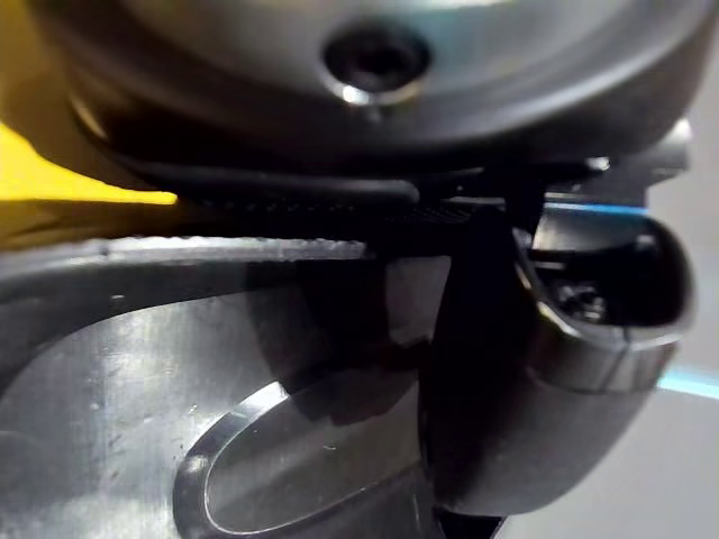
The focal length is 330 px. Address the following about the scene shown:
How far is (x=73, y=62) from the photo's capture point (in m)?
0.042

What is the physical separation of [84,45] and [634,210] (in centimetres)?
8.2

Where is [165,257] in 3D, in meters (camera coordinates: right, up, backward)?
(-0.035, 0.005, -0.056)

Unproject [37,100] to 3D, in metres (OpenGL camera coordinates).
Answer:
(-0.052, 0.028, -0.050)

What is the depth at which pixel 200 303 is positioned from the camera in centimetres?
6.8

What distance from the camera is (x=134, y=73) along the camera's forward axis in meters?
0.041

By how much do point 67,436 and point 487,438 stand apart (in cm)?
7.9

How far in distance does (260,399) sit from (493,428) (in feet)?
0.182

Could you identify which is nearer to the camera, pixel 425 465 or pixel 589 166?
pixel 589 166

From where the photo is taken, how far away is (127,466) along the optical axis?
0.069 meters

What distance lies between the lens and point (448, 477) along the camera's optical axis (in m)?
0.076

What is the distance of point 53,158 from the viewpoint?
0.172ft

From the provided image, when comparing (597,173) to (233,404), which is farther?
(233,404)

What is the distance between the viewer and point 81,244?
1.90 inches

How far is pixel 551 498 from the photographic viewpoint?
7.1 centimetres

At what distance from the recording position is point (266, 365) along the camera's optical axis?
0.082 metres

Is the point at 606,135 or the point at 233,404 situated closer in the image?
the point at 606,135

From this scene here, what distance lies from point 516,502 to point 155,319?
0.083 m

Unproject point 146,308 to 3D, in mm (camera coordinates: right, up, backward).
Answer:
(-42, -4, -62)

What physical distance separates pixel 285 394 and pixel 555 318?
2.68 inches

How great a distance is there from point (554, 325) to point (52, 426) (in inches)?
3.44
